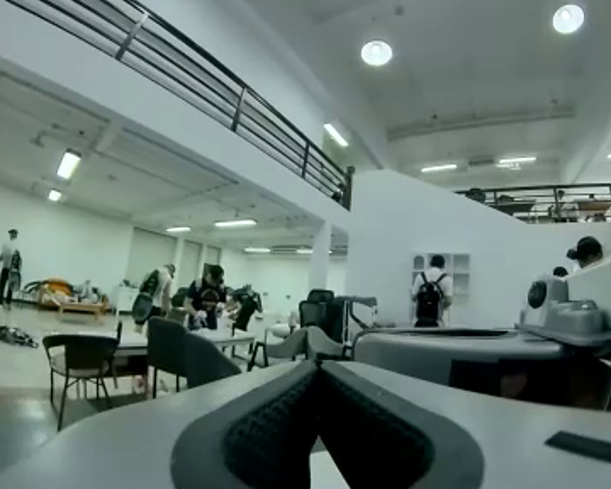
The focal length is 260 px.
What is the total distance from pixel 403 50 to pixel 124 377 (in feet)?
23.363

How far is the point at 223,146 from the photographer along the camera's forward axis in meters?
2.831

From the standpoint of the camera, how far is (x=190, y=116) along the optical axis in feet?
8.056

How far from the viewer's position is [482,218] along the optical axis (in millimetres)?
4023

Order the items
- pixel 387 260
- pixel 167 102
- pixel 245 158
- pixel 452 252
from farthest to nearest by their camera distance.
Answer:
pixel 387 260 > pixel 452 252 > pixel 245 158 > pixel 167 102

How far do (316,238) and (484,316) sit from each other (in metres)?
3.237

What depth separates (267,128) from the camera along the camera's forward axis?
12.338 ft

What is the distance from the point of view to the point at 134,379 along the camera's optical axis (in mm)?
2249

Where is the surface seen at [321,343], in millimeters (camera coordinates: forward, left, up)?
(2412, -152, -967)

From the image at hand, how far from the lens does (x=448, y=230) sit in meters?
4.284

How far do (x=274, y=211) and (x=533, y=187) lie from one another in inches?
242.86

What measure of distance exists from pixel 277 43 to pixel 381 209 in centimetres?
370.9

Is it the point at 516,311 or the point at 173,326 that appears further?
the point at 516,311

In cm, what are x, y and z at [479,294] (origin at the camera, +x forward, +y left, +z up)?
(375.0, -288.5, -85.8)

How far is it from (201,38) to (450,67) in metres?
5.140

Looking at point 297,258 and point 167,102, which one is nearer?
point 167,102

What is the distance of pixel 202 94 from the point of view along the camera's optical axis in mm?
2775

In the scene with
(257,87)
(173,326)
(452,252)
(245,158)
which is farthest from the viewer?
(452,252)

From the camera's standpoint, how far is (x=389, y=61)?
4810mm

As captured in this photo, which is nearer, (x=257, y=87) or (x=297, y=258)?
(x=257, y=87)

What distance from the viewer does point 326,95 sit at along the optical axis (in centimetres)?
494.7

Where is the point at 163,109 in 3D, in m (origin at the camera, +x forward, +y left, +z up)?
(2.197, 1.417, 1.327)

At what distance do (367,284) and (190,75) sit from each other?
14.515 feet
